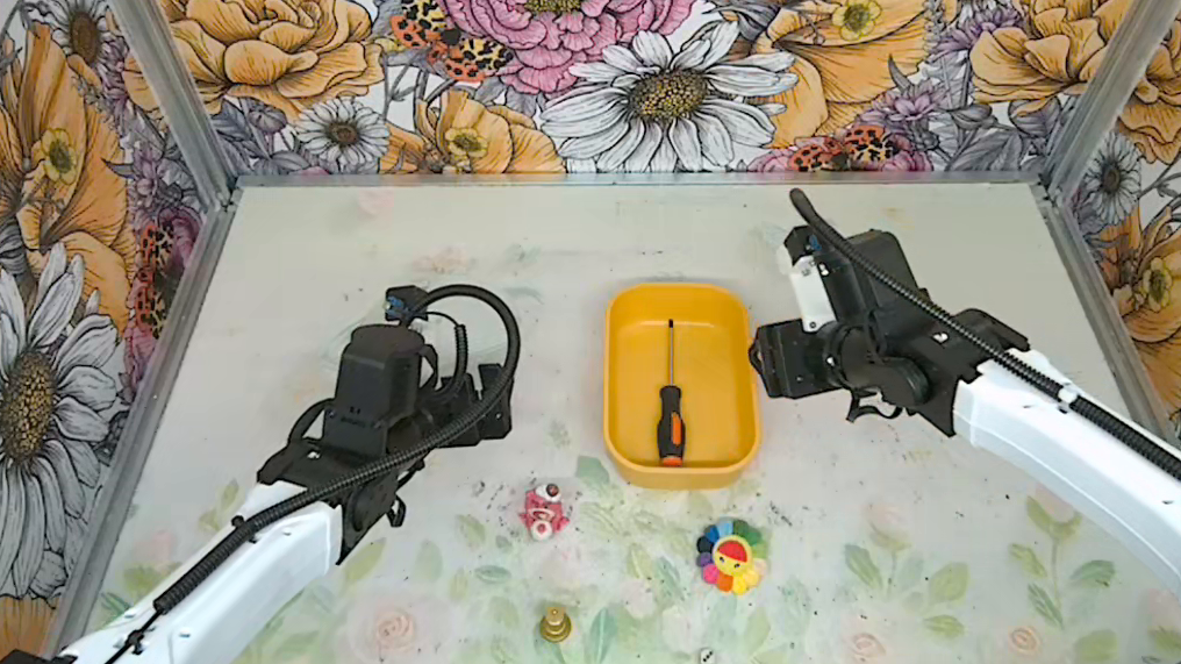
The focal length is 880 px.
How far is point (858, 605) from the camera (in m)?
0.87
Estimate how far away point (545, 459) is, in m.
0.97
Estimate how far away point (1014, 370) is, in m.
0.56
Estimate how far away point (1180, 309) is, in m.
1.03
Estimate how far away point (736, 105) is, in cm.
118.6
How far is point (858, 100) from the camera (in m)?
1.18
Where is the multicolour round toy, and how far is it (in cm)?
(731, 552), 88.0 cm
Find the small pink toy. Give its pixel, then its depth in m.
(544, 515), 0.880 m
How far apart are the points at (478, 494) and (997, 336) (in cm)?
56.3
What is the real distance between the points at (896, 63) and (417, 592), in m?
0.85
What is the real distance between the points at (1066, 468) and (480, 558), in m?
0.57
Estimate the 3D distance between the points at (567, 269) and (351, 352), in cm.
51.2
